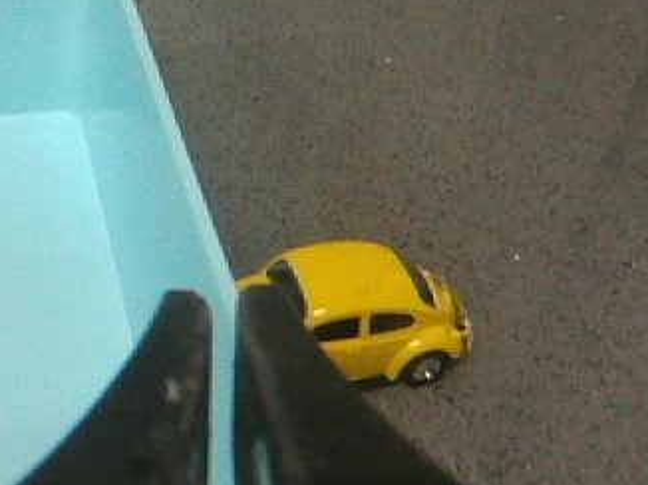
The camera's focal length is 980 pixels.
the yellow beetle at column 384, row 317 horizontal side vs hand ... right
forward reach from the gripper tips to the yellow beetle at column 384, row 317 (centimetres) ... 20.1
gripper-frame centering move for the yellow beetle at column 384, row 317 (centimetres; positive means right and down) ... [6.1, 11.1]
